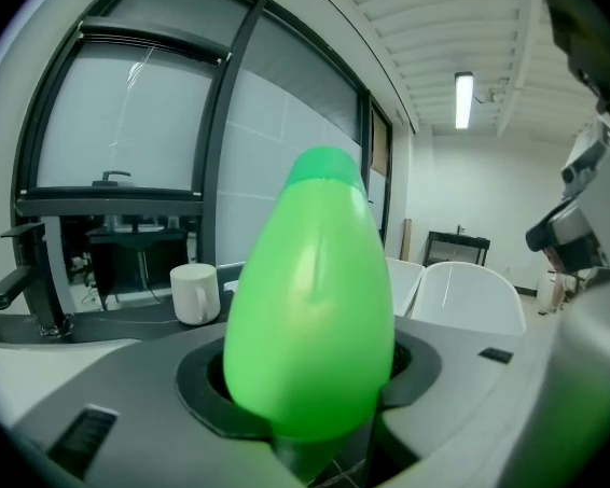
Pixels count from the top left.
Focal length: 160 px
**Question:** What's the distance to point (323, 94) from the camera position?
**Answer:** 1.09 metres.

**Question:** Measured from the camera, is point (425, 252) farther than point (375, 187)?
**Answer:** Yep.

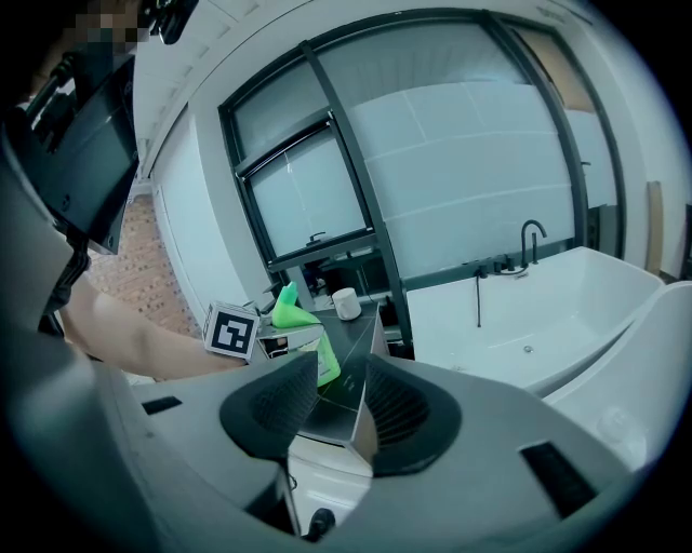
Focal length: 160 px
**Question:** What's the distance to point (282, 347) from the camera position?
**Answer:** 0.25 metres.

**Question:** Measured from the camera, is point (242, 360) farther than point (424, 216)?
**Answer:** Nope.

